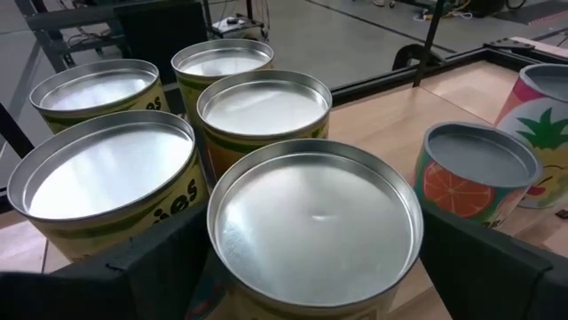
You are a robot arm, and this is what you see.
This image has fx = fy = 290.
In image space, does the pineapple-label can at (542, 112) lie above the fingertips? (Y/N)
Y.
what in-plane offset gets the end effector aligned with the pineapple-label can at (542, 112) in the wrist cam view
149 mm to the right, 24 mm up.
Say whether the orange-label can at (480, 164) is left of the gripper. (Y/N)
N.
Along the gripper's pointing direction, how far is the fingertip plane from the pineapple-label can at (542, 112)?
82 mm.
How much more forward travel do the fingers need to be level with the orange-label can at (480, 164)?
69 mm.
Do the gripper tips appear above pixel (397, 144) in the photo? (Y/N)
N.
